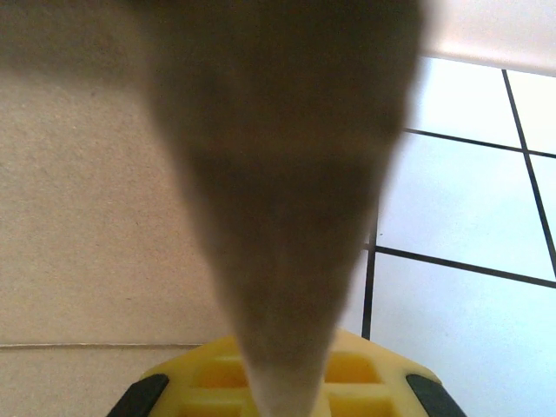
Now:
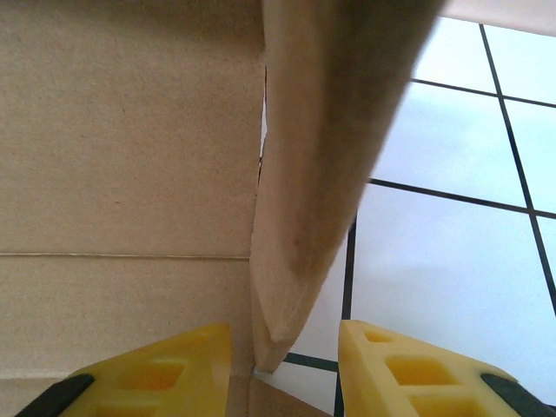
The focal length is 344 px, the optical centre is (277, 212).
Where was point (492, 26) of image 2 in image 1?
[517, 72]
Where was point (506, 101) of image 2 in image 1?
[532, 156]
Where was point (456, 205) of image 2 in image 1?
[476, 279]
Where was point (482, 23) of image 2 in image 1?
[505, 68]
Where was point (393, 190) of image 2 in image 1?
[408, 262]
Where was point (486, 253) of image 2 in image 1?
[510, 337]
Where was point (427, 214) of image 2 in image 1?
[445, 289]
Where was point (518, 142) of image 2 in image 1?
[545, 203]
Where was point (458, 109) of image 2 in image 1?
[478, 167]
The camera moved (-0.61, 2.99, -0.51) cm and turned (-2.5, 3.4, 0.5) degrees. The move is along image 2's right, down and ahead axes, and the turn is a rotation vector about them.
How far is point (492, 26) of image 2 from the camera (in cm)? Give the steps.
In image 1: (517, 72)
Lens distortion: small
With the camera's turn undone = (517, 72) rotated by (2.5, -3.4, -0.5) degrees = (491, 58)
Disparity in y = 58 − 26 = 32 px
Pixels from centre = 58 − 212 = -154 px
Depth = (focal length × move down − pixels from centre × move ahead) / disparity = (344 × 2.99 − (-154) × (-0.51)) / 32 = (1028.56 − 78.54) / 32 = 950.02 / 32 = 29.7 cm
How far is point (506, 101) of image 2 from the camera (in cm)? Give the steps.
In image 1: (532, 156)
Lens distortion: small
With the camera's turn undone = (532, 156) rotated by (2.5, -3.4, -0.5) degrees = (503, 141)
Disparity in y = 141 − 101 = 40 px
Pixels from centre = 141 − 212 = -71 px
Depth = (focal length × move down − pixels from centre × move ahead) / disparity = (344 × 2.99 − (-71) × (-0.51)) / 40 = (1028.56 − 36.21) / 40 = 992.35 / 40 = 24.8 cm
